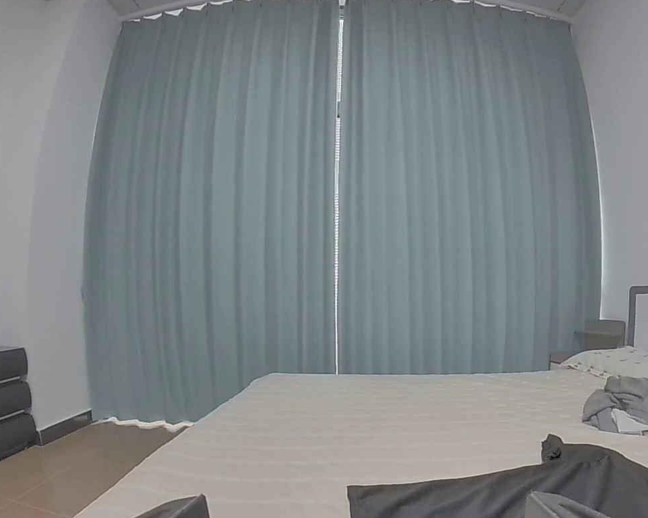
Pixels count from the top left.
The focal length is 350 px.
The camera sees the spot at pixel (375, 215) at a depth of 6 ft.
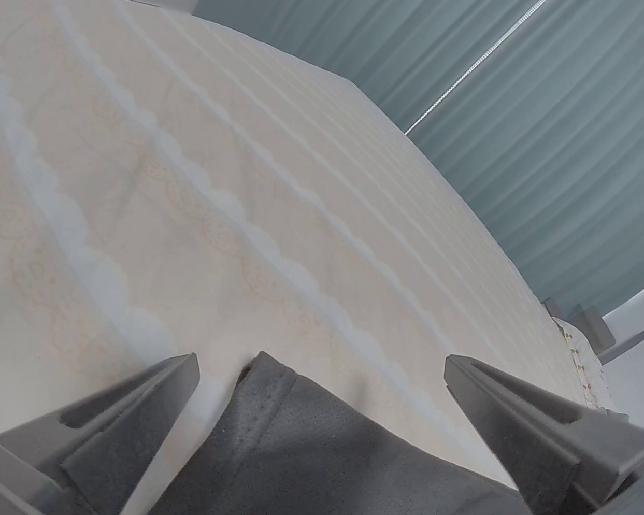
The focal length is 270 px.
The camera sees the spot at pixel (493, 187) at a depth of 4 ft.
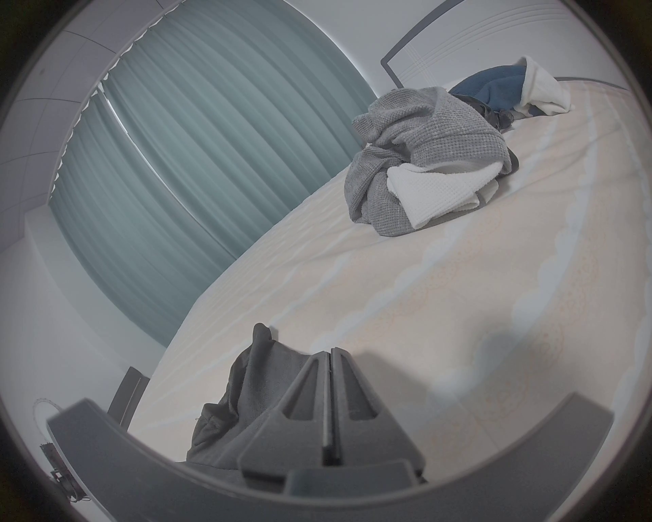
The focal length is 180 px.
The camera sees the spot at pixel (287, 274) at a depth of 1 ft.
